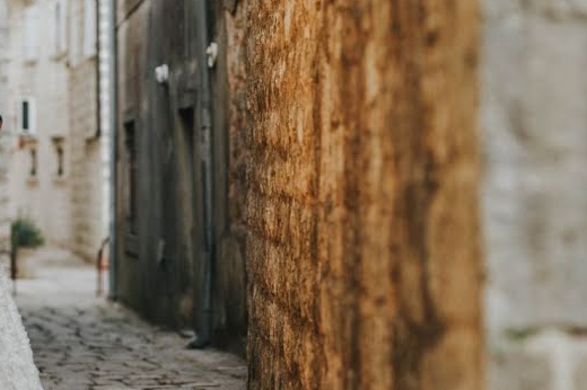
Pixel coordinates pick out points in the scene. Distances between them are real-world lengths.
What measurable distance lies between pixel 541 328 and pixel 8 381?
5.44 m

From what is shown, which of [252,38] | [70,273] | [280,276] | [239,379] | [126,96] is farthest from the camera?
[70,273]

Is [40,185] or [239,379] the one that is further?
[40,185]

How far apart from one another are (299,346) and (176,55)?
8.55 metres

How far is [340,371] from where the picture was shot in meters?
4.25

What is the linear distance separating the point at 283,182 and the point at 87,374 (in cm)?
471

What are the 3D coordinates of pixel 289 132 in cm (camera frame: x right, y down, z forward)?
(-2, -26, 561)

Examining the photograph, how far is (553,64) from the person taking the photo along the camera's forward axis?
8.72ft

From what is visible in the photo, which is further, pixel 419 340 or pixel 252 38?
pixel 252 38

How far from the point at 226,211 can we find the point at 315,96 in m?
6.78

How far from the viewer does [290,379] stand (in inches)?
222

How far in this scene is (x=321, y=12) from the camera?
15.6 feet

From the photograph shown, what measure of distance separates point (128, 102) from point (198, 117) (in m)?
4.80

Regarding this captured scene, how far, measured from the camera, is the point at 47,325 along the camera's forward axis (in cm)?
1425

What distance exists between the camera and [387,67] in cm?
344

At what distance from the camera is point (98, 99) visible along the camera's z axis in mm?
23226

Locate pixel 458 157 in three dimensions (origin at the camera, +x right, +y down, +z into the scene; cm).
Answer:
(33, -8, 276)

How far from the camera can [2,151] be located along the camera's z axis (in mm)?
31267

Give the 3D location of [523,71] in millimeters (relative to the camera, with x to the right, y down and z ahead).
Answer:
(437, -235, 2641)

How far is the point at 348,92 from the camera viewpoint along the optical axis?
4.10m

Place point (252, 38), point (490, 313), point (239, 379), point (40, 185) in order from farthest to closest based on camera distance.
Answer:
point (40, 185) > point (239, 379) > point (252, 38) > point (490, 313)

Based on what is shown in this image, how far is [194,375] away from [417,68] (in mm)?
7171

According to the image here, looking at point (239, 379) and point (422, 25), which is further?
point (239, 379)
